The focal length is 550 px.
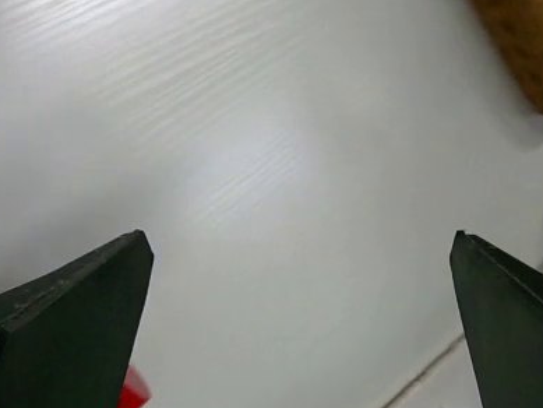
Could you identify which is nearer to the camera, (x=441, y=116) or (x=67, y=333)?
(x=67, y=333)

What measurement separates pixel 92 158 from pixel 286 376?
7.75 inches

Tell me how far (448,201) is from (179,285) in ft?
0.679

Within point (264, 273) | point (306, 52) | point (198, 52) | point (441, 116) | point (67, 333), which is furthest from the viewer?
point (441, 116)

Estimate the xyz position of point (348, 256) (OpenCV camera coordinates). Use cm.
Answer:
(5.3, 3.5, 37.2)

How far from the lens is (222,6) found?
0.286 meters

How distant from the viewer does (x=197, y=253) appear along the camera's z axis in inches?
12.64

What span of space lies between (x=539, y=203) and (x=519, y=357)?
15.73 inches

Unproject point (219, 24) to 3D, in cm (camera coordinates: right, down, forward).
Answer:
(-2.7, -9.5, 28.9)

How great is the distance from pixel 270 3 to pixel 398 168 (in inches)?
5.64

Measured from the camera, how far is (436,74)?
363mm

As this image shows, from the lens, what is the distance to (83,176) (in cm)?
28.1

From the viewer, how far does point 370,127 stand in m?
0.350

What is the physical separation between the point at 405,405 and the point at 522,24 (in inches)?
11.84

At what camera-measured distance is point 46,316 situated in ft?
0.327

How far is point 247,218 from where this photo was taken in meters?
0.329

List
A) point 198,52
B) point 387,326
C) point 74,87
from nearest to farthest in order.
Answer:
point 74,87 → point 198,52 → point 387,326

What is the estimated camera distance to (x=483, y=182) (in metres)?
0.413

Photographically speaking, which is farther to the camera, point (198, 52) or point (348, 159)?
point (348, 159)

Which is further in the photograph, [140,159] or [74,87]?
[140,159]

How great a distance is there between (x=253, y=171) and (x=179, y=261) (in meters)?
0.066

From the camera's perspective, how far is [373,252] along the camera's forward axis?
381 mm

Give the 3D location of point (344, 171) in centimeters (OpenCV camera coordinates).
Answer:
(4.7, -2.1, 35.1)
